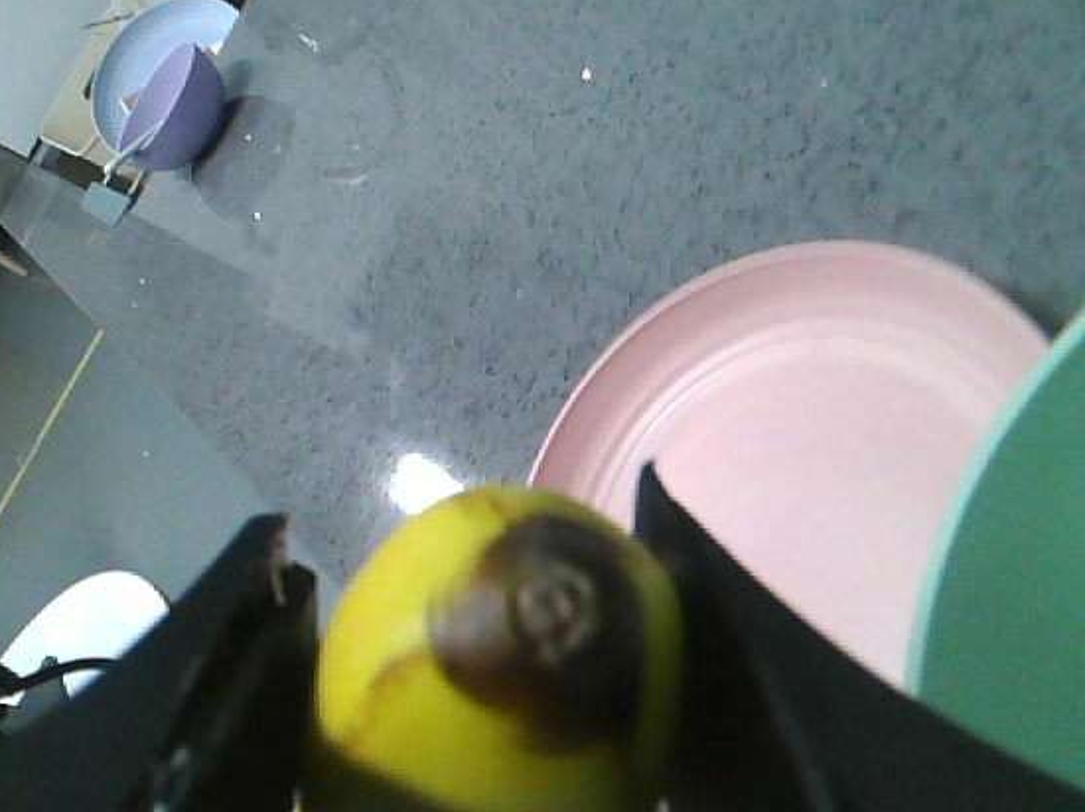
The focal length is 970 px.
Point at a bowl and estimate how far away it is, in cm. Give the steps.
Pixel: (180, 103)
Edges: (150, 167), (206, 54)
Span in the image = √((206 - 150)² + (167 - 54)²) = 126 px
Real span ≈ 12.3 cm
Depth = focal length · real span / span in the image = 970 · 12.3 / 126 = 94.7 cm
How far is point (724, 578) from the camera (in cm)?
9.3
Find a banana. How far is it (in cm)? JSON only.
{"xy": [500, 659], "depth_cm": 8.0}
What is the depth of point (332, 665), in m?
0.090
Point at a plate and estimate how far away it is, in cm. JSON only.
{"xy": [815, 389], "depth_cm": 32.7}
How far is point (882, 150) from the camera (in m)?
0.357
